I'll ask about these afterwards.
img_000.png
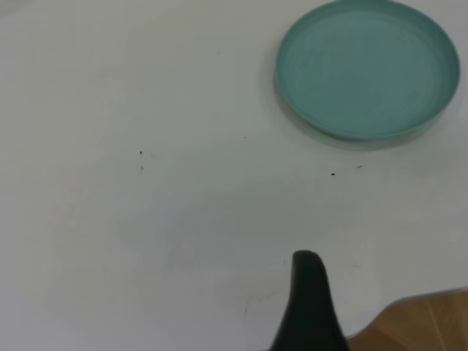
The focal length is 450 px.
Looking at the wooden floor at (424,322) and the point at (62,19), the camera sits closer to the wooden floor at (424,322).
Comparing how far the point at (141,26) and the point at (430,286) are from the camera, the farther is the point at (141,26).
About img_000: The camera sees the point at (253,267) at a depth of 43.7 cm.
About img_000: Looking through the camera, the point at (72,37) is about 58.7 cm away.
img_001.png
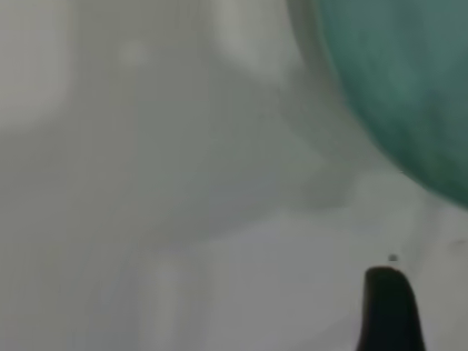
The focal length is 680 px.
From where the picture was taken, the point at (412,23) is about 25.2 cm away.
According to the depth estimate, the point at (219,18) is 24.5 cm from the camera.
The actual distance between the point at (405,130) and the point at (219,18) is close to 8.2 cm.
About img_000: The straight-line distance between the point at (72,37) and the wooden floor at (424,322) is 52.7 cm.
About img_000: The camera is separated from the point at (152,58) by 56.0 cm.
